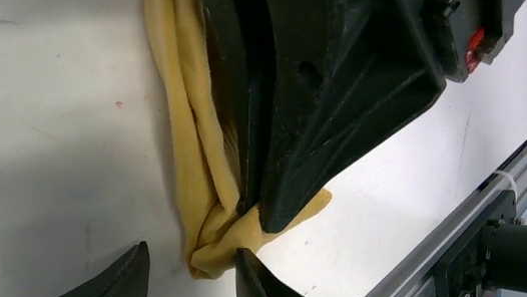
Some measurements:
### Please find the distance between the yellow cloth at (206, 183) and the gripper's fingertips.
About 29 millimetres.

